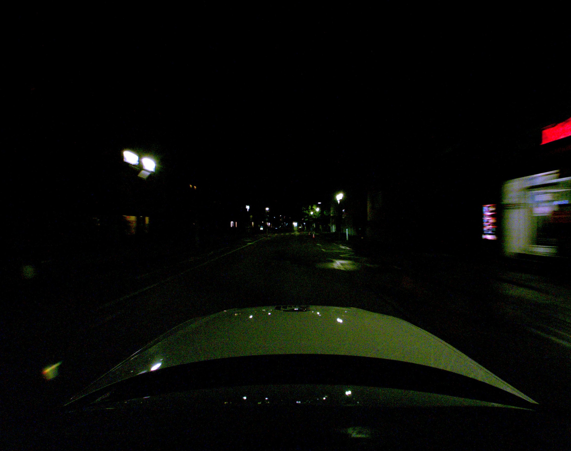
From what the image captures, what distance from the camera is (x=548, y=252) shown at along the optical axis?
6.06 metres

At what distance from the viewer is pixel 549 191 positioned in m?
7.29

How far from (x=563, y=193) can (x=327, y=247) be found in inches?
400

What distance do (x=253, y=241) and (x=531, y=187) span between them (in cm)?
1844

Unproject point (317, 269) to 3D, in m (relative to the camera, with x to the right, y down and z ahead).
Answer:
(0.97, 1.55, 7.44)

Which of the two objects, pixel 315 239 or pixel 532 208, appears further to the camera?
pixel 315 239

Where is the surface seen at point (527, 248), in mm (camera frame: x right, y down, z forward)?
(8125, 835, 7297)

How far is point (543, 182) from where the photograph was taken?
7.22 m

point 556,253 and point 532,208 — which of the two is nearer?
point 556,253

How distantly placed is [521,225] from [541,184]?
1385 mm

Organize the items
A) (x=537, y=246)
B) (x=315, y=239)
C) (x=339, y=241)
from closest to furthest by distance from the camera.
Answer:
(x=537, y=246)
(x=339, y=241)
(x=315, y=239)

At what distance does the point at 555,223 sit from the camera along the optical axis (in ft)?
19.4

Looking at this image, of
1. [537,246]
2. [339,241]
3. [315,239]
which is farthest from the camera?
[315,239]

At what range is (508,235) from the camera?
23.7 ft

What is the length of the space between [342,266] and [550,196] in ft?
25.6

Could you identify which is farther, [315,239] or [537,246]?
[315,239]

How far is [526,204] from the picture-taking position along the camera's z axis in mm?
7321

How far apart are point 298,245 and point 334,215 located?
68.2 ft

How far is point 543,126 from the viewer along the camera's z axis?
2.56m

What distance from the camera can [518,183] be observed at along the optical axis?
721 cm

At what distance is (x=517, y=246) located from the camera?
720 cm

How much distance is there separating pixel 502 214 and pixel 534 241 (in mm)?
1655

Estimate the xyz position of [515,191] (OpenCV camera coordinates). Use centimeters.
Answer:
(764, -111, 722)
